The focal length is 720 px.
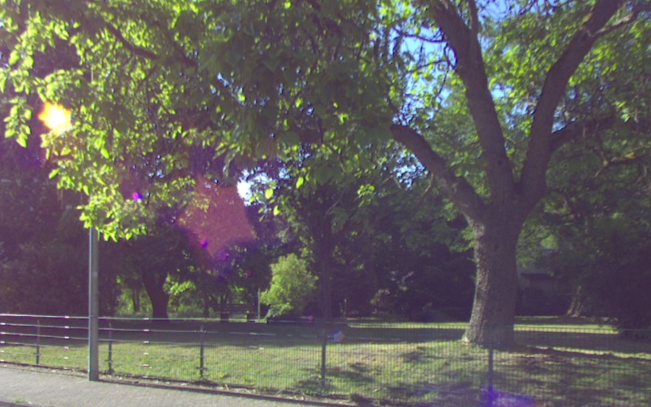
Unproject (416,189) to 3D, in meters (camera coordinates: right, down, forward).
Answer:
(2.06, -0.28, 16.99)

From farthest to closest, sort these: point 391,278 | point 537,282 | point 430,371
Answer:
1. point 537,282
2. point 391,278
3. point 430,371

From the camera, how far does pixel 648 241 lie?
56.2 ft

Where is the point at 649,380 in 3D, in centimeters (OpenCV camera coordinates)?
(415, 222, 943)

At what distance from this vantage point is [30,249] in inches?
910

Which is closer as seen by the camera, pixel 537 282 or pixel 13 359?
pixel 13 359

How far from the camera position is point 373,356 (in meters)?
12.4

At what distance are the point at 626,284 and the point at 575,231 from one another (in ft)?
6.27

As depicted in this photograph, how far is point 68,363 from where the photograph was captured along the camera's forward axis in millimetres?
15211

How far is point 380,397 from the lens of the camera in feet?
32.4

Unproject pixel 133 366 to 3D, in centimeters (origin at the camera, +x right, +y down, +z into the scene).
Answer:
(-391, 320, 1415)

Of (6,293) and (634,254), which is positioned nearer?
(634,254)

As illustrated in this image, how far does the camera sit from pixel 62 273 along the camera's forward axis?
20.4 meters

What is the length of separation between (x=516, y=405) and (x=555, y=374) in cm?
139

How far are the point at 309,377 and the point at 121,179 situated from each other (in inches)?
180

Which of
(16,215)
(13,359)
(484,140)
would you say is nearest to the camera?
(484,140)

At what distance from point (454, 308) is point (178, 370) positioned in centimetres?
2295

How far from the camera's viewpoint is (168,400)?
10.8 m

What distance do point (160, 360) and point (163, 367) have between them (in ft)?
3.55

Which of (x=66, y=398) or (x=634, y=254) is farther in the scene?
(x=634, y=254)

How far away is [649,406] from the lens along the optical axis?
849cm

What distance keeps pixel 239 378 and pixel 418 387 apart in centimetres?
300

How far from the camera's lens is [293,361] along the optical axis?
12.7 meters
